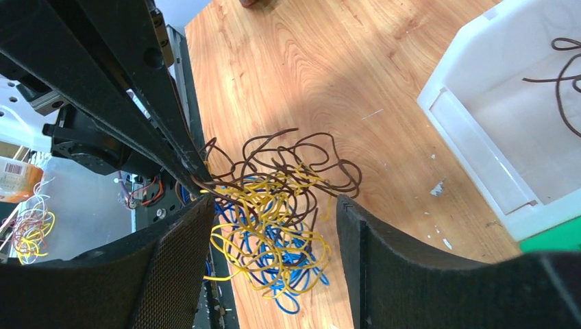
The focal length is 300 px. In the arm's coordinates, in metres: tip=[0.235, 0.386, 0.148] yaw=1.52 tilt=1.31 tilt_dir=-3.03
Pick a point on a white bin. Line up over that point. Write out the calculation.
White bin: pixel (490, 111)
Spot straight below the gripper: (361, 237)
Error right in the picture ≈ 0.116 m
Error up in the picture ≈ 0.086 m
Picture right, in the arm's axes = (cos(yaw), sin(yaw)) = (cos(1.52), sin(1.52)) = (0.051, 0.999)
Picture up, in the arm's axes = (-sin(yaw), cos(yaw)) = (-0.999, 0.051)
Move = error right × picture right + error up × picture up = 0.116 × (0.051, 0.999) + 0.086 × (-0.999, 0.051) = (-0.080, 0.120) m
Goal = tip + move = (0.235, 0.386) + (-0.080, 0.120) = (0.155, 0.506) m
Distance to move = √((-0.080)² + 0.120²) = 0.144 m
Lined up already (within 0.02 m)? 0.144 ≥ 0.02, so no
